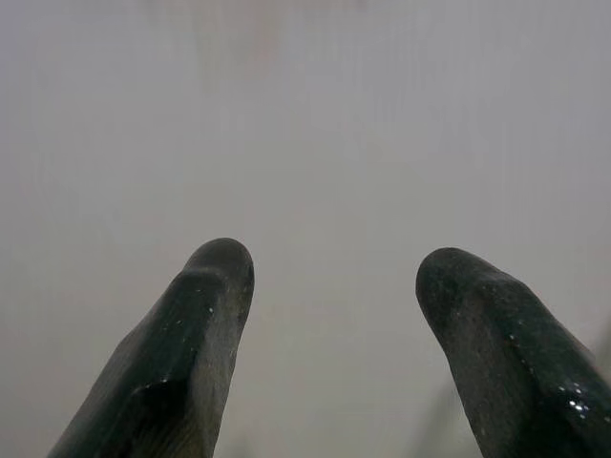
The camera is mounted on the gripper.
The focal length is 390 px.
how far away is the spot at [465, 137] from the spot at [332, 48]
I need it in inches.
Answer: 3.1 in
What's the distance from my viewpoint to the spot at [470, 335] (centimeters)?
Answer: 7.5 cm
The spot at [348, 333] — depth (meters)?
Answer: 0.268 m
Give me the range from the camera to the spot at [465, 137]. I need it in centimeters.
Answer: 19.1 cm
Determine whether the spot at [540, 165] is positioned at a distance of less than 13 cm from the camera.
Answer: No
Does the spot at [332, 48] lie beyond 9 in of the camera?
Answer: No
